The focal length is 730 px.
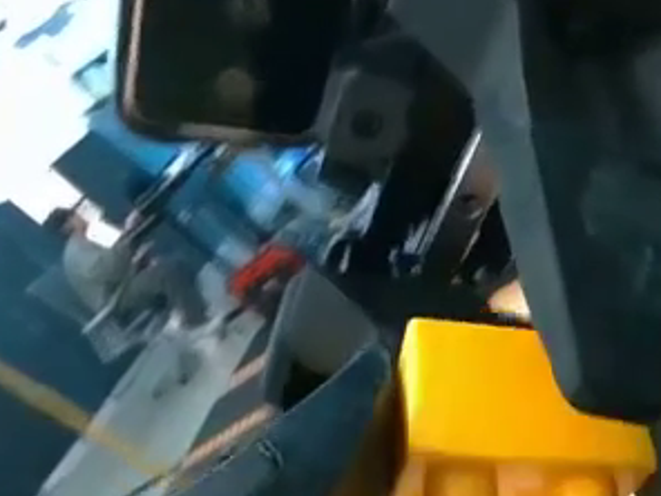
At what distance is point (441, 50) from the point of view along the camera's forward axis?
0.350 ft

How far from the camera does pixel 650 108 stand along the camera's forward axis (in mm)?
87

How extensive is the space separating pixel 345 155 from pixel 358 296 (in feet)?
0.104

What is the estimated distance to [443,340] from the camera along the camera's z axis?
85 mm

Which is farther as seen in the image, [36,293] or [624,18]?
[36,293]

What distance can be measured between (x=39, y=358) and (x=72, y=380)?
0.737 feet

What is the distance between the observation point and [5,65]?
14.474ft

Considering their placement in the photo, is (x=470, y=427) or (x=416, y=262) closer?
(x=470, y=427)

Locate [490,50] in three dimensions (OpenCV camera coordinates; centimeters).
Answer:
(2.2, -2.7, 9.5)

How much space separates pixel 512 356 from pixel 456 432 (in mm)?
12

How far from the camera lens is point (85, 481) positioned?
4.242 metres

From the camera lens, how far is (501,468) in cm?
7.7

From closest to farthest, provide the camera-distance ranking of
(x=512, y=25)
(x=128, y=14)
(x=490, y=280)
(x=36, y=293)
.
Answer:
(x=512, y=25)
(x=128, y=14)
(x=490, y=280)
(x=36, y=293)

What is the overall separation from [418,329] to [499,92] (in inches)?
1.27

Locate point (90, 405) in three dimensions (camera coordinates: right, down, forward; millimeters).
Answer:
(-1379, 926, 4507)

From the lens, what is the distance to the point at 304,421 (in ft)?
0.258

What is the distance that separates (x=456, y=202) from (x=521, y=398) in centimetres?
7.8

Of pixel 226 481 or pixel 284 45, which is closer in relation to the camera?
pixel 226 481

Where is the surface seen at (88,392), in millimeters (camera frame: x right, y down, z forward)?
(-1396, 850, 4523)

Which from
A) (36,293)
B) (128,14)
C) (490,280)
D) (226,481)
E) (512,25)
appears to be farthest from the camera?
(36,293)

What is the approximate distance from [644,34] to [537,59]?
0.020 meters

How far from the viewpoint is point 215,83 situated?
0.155 m

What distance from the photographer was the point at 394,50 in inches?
5.84
